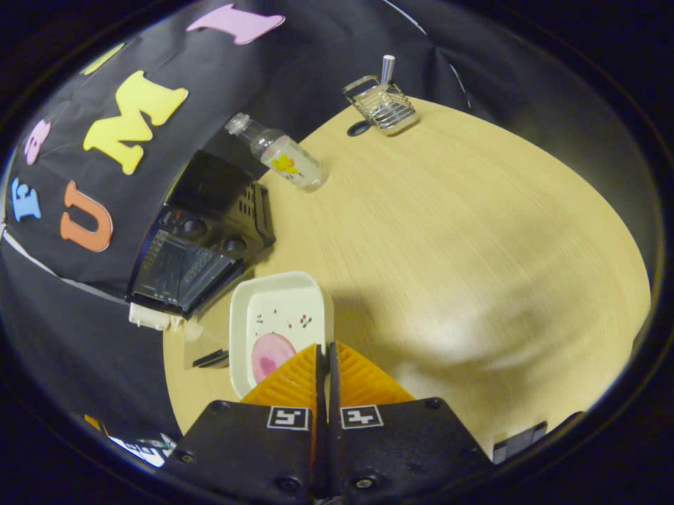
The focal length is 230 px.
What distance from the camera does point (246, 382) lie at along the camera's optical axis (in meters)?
0.17

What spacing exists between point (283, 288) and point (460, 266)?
16.1 centimetres

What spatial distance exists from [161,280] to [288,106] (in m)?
0.62

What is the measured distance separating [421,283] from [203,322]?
1.531ft

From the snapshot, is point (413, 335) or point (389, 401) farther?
point (413, 335)

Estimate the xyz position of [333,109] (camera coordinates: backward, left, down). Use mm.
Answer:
(-535, 0, -474)

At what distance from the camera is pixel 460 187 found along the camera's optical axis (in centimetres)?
20.7

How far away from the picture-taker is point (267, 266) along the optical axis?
1.183 ft

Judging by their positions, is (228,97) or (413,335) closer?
(413,335)

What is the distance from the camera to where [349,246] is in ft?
0.89

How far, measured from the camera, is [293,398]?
80 mm

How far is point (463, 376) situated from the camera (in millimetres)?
134

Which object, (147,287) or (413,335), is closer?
(413,335)

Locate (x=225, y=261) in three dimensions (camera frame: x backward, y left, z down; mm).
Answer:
(-379, 203, 19)

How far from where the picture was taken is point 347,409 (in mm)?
65

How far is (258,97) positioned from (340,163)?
1.272ft

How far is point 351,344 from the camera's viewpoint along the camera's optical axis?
0.21 meters
